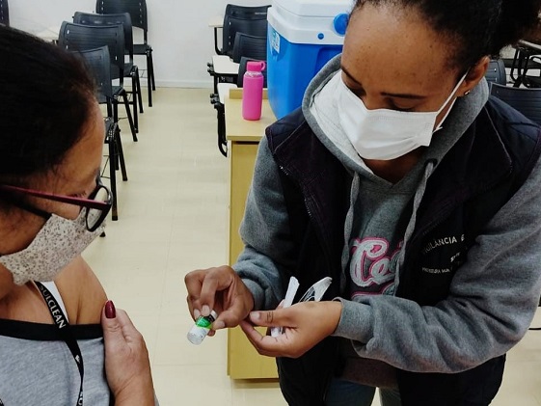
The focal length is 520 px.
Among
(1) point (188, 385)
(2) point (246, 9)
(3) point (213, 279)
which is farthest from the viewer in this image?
(2) point (246, 9)

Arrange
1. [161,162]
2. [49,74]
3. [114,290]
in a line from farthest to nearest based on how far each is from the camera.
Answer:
[161,162] > [114,290] > [49,74]

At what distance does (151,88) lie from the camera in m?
5.75

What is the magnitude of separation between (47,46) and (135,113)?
13.5 ft

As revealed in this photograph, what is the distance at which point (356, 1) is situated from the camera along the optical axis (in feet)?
2.61

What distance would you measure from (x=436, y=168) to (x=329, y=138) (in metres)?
0.19

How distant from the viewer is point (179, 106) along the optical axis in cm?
536

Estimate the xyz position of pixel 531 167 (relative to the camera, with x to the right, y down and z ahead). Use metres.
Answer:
(0.41, -0.06, 0.83)

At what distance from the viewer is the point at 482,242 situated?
2.86 feet

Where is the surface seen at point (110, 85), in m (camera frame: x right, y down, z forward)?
(-1.09, -0.80, 3.43)

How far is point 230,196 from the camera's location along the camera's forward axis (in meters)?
1.73

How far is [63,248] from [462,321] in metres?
0.68

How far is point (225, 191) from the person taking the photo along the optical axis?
3.65 metres

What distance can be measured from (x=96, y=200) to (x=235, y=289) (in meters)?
0.36

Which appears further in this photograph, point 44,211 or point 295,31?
point 295,31

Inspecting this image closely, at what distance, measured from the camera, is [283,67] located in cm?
165

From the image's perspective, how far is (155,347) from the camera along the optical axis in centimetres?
220

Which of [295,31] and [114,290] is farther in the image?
[114,290]

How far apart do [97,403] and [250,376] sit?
1237mm

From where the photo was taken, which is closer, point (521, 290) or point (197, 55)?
point (521, 290)

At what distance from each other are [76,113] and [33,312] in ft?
1.22

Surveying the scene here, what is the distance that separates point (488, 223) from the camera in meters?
0.87

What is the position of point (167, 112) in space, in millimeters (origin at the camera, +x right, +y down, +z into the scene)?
(-1047, -920, 5175)
